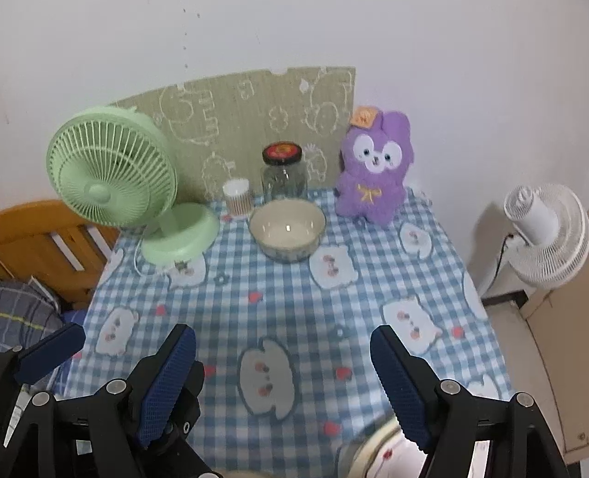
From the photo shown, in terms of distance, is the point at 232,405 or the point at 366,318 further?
the point at 366,318

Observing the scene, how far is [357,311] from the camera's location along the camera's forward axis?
0.413m

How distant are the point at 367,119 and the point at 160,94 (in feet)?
1.277

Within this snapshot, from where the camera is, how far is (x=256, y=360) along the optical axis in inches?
14.38

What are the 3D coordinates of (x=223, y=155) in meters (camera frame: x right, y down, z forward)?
(-0.144, -0.173, 0.554)

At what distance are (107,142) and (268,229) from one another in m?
0.302

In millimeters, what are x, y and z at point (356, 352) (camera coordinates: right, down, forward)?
(87, 157, 366)

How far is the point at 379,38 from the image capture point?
404 millimetres

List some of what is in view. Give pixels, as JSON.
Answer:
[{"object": "white fan", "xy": [544, 233]}]

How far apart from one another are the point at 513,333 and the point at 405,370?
4.829 feet

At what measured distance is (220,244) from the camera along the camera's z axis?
1.728ft

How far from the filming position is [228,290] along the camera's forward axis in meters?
0.453

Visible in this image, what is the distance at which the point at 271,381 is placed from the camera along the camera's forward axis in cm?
34.2

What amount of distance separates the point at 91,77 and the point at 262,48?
336mm

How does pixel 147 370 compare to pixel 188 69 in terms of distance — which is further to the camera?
pixel 188 69

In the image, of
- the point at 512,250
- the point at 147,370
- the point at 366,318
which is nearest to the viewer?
the point at 147,370

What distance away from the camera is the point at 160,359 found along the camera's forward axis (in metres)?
0.084

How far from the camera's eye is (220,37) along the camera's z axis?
38.5 centimetres
